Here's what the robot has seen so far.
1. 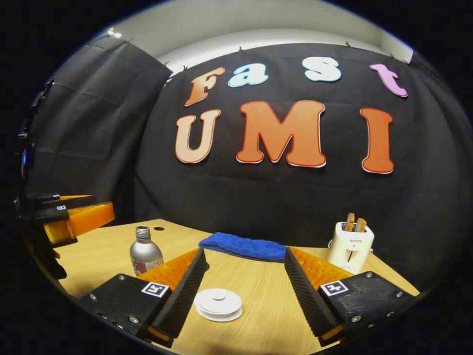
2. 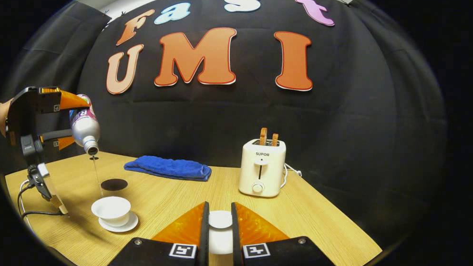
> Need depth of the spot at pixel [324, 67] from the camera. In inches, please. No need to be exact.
approx. 19 inches
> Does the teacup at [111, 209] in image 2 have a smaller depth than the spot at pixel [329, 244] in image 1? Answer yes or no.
yes
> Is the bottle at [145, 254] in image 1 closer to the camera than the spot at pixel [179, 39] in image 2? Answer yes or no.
yes
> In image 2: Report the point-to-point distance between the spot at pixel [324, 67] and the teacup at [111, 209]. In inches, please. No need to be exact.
approx. 32 inches
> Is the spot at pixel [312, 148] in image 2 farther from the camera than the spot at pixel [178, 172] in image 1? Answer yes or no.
no
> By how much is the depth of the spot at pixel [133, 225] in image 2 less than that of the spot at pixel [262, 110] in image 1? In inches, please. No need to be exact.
18 inches
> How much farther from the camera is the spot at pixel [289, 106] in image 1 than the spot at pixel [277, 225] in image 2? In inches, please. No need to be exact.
13 inches
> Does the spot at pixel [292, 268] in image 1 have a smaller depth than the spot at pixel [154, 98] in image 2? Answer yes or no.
yes
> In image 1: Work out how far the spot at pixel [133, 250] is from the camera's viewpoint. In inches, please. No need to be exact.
approx. 8 inches
